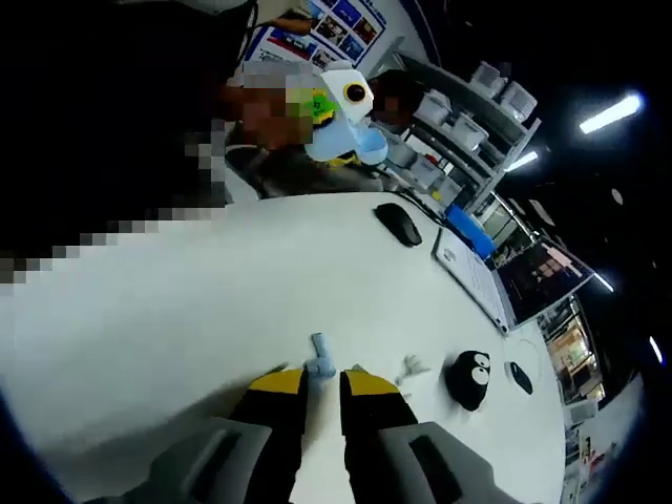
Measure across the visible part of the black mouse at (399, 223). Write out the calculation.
Real span ≈ 9.4 cm
Edges: (381, 204), (419, 244)
Apparent span = √((419 - 381)² + (244 - 204)²) = 55 px
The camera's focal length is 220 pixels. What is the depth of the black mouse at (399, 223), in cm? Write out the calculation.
Depth = focal length × real span / apparent span = 220 × 9.4 / 55 = 37.6 cm
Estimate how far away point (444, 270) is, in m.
0.380
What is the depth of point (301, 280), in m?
0.180
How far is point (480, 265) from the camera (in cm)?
56.0
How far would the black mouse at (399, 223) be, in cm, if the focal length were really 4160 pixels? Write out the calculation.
Depth = focal length × real span / apparent span = 4160 × 9.4 / 55 = 711.0 cm
